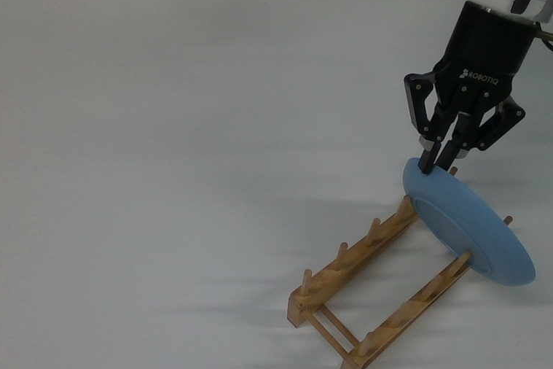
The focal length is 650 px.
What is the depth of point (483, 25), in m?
0.61
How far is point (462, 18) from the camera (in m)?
0.63
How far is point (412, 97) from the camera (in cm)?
67.2
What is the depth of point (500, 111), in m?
0.68
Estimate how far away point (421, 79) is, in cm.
65.5
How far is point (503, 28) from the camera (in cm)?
60.6
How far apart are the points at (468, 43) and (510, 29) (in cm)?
4.0
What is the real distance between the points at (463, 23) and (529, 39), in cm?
6.3
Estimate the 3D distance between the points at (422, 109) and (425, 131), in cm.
2.5
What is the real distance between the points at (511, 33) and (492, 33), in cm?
1.8
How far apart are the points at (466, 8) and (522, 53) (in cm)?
6.9
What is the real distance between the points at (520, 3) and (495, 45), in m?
0.05
